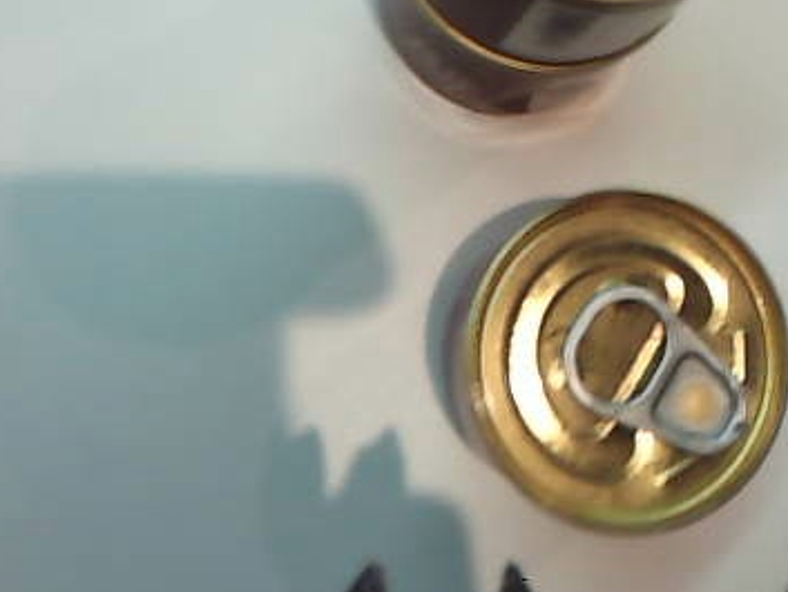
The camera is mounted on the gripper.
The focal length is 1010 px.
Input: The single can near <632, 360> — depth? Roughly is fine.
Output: Around 16 cm.
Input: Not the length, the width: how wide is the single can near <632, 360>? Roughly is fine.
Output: Roughly 5 cm.
